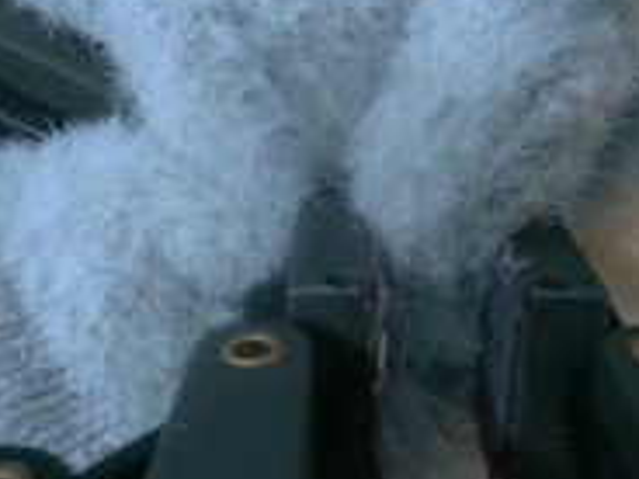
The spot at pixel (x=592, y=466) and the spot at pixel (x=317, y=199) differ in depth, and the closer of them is the spot at pixel (x=592, y=466).
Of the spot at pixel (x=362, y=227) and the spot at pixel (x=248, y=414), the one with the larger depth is the spot at pixel (x=362, y=227).
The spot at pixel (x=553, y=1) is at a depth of 76 millimeters.
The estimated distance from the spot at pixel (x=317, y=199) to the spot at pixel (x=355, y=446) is 30 millimeters.
